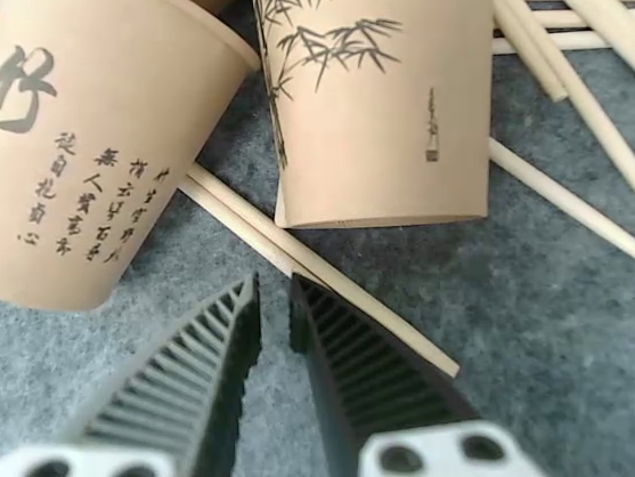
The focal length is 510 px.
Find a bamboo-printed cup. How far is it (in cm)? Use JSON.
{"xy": [377, 79], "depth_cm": 11.5}
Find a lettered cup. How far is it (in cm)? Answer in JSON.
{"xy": [76, 147], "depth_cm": 12.5}
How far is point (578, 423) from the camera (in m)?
0.141
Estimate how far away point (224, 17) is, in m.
0.199
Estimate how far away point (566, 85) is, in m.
0.159
